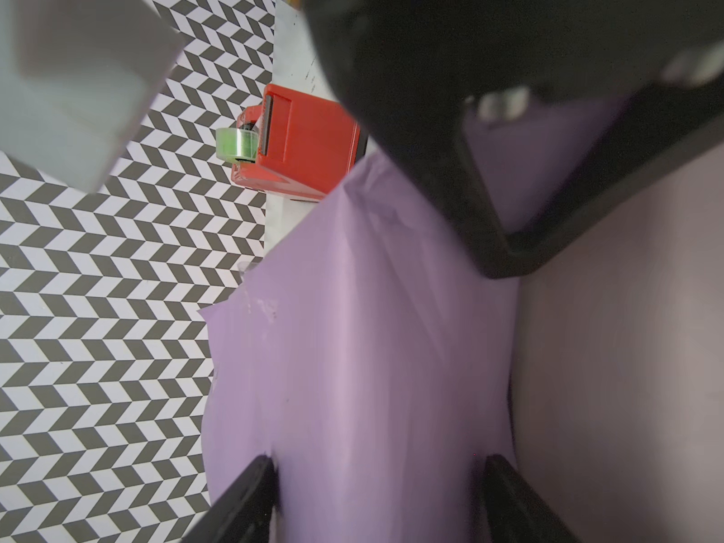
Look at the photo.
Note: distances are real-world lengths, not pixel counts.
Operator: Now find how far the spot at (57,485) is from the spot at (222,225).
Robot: around 366 mm
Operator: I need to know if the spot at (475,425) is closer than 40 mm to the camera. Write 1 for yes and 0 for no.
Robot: 0
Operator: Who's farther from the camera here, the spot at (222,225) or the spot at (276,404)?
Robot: the spot at (222,225)
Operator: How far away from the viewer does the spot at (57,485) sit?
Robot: around 368 mm
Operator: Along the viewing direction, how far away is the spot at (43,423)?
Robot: around 368 mm
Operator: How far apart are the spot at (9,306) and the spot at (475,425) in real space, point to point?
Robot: around 528 mm
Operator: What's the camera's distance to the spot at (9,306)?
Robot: around 365 mm
